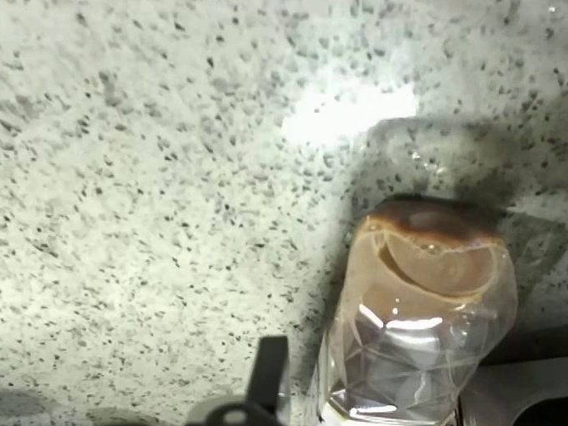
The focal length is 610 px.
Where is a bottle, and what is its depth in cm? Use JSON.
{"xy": [427, 305], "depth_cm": 20.7}
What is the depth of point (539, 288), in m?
0.284
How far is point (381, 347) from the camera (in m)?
0.220
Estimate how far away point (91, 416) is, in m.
0.368
